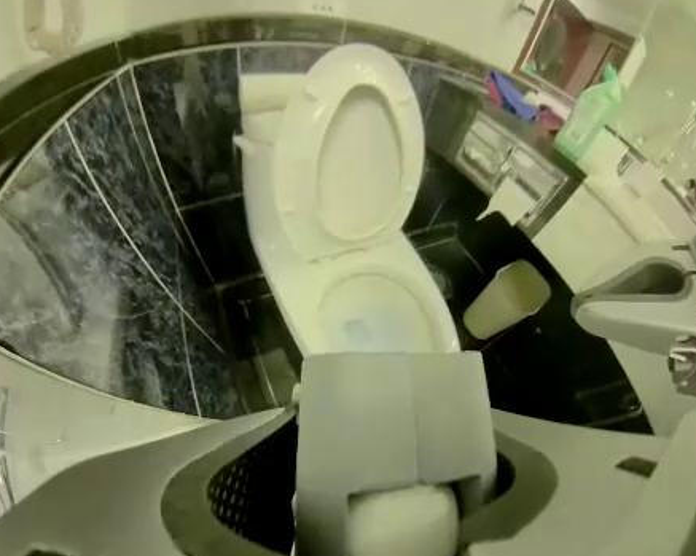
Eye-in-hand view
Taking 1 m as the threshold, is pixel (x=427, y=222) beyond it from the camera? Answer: yes
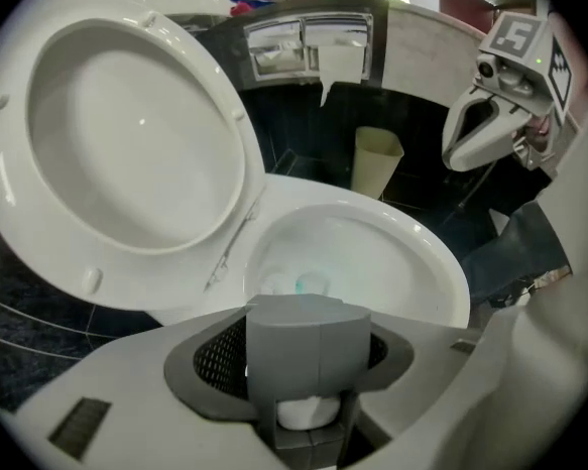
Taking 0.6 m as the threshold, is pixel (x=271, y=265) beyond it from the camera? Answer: no
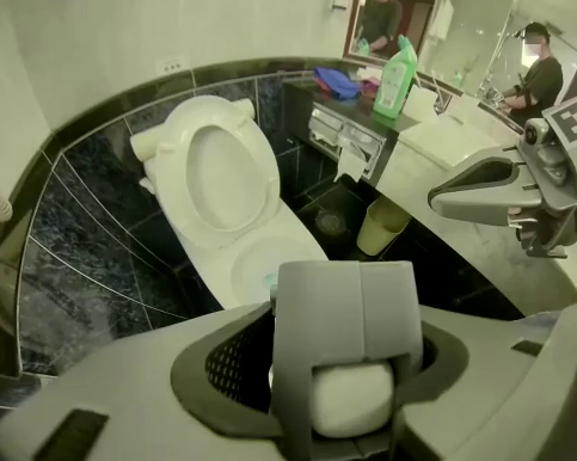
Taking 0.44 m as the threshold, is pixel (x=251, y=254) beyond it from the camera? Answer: yes
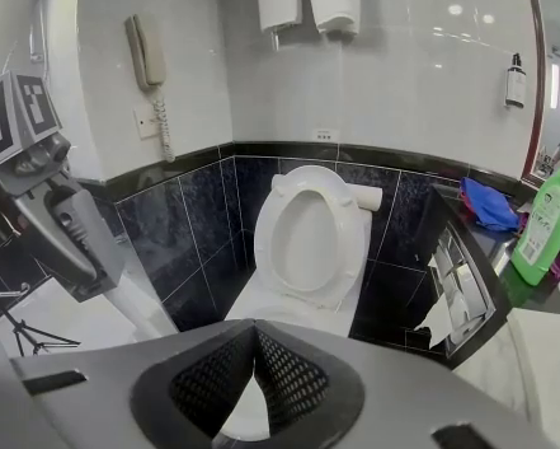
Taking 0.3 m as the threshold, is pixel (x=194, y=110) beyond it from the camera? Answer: yes
